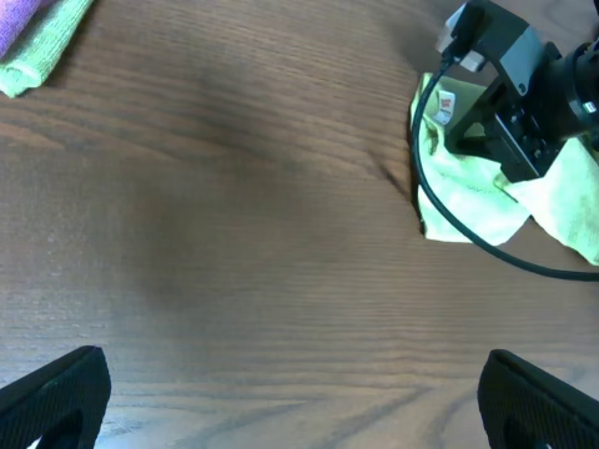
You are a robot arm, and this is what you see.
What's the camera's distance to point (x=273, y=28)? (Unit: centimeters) 36.7 centimeters.
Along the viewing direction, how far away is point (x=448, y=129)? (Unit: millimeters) 394 millimeters.
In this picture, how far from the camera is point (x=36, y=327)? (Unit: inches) 9.8 inches.
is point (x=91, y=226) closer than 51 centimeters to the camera Yes.
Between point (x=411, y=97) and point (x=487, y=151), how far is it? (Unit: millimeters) 101 millimeters.
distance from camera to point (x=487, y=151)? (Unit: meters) 0.349 meters.
